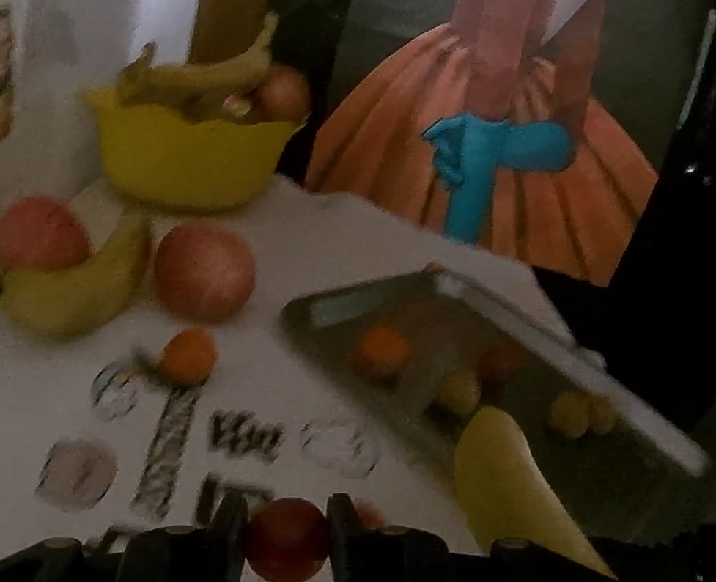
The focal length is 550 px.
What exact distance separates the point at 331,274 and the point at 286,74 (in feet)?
0.658

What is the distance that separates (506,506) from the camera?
171 millimetres

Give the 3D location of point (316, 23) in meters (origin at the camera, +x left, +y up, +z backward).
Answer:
(0.050, 0.412, -0.769)

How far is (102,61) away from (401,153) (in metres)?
0.507

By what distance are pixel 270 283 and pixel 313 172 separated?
0.502 m

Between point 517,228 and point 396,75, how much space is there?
1.094 feet

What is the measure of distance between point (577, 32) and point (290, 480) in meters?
0.849

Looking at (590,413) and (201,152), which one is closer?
(590,413)

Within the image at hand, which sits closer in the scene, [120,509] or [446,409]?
[120,509]

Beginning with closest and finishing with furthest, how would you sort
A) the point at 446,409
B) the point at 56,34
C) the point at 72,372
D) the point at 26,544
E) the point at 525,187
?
the point at 26,544 < the point at 72,372 < the point at 446,409 < the point at 56,34 < the point at 525,187

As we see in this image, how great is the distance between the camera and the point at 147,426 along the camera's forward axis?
247 millimetres

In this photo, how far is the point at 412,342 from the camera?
15.49 inches

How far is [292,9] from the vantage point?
75.6 cm

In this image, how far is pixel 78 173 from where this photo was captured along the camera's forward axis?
18.85 inches

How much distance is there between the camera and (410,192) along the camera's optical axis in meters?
0.903

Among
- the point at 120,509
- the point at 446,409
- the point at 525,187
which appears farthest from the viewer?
the point at 525,187

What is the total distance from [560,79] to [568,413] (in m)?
0.683

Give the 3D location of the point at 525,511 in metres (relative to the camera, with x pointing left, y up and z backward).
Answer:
(-0.057, -0.070, -0.165)

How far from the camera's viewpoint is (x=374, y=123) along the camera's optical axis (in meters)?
0.847

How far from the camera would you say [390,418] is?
31.0cm

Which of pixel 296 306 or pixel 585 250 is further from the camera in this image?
pixel 585 250

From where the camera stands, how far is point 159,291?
0.332 meters

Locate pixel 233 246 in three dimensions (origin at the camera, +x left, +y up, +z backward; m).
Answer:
(0.076, 0.028, -0.334)
